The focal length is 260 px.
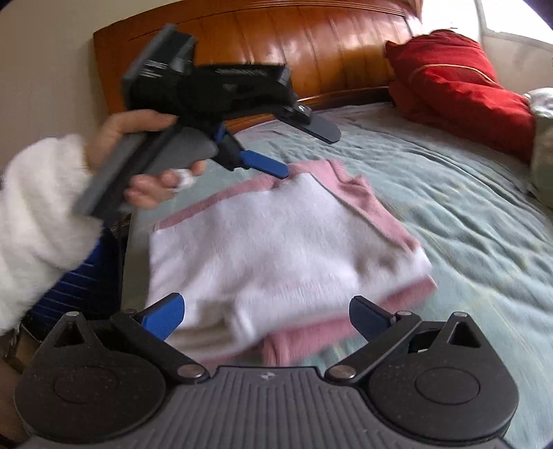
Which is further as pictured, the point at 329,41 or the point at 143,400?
the point at 329,41

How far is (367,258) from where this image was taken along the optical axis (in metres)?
0.193

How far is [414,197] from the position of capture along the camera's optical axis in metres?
0.318

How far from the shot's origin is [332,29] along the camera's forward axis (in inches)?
29.23

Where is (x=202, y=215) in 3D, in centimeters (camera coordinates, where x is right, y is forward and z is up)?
(-7.9, 29.8, 2.7)

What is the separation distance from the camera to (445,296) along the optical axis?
189 millimetres

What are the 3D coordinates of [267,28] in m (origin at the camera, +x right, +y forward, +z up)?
(-0.004, 0.682, 0.738)

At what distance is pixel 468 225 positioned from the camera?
0.831ft

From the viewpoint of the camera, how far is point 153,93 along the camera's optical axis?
0.540 ft

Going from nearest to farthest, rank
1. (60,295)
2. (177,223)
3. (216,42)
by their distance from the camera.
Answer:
(177,223), (60,295), (216,42)

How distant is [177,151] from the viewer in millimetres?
192

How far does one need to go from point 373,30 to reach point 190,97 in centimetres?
113.8

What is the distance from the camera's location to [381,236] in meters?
0.210

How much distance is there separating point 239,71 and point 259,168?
0.461 feet

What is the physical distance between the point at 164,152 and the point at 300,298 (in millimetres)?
154

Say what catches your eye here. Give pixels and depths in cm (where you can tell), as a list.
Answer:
- white fluffy sleeve (37, 214)
- glossy wooden headboard (311, 51): 76.6 cm

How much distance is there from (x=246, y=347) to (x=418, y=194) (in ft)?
1.007

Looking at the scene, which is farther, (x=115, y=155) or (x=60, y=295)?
(x=60, y=295)
